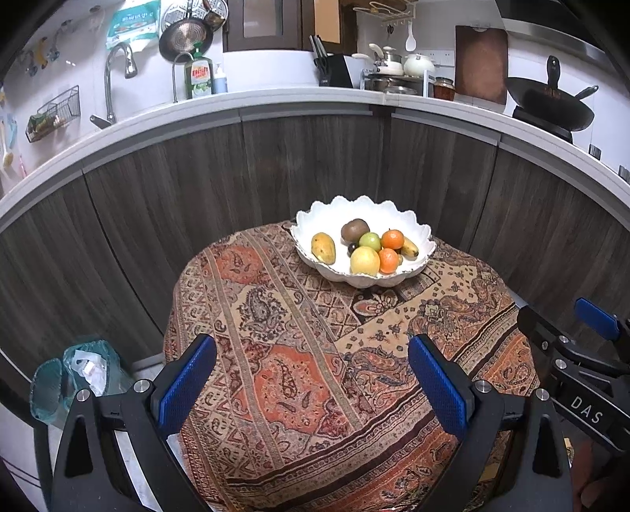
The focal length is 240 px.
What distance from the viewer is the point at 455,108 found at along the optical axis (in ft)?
1.332

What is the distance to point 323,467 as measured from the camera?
197 mm

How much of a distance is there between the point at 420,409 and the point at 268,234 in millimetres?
479

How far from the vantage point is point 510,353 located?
11.28 inches

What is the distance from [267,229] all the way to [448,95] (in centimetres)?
97.6

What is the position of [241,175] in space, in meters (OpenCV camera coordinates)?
(-0.175, -0.228, 0.552)

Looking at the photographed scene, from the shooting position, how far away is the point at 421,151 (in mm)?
570

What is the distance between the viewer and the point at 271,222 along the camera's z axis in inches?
26.53

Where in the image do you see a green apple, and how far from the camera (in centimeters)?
(369, 241), 45.9 centimeters

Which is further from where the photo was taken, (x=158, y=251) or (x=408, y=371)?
(x=158, y=251)

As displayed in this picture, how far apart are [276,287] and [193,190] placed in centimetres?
32.0

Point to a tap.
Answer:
(108, 82)

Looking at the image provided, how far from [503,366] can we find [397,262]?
271mm

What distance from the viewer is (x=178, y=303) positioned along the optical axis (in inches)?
15.41

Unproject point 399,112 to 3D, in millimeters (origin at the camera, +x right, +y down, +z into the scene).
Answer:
(255, -455, 573)

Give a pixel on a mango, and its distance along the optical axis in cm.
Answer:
[322,247], 45.8 cm

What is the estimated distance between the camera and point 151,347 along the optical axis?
68.5 cm

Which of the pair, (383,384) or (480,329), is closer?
(383,384)

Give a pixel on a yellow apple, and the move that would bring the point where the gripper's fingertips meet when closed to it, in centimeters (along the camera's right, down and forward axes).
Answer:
(365, 261), offset (9.0, -4.5, 27.6)

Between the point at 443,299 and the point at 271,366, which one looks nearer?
the point at 271,366

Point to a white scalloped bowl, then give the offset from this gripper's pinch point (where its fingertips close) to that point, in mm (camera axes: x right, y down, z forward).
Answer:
(422, 236), offset (229, -100, 336)

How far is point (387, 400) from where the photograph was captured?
262 mm
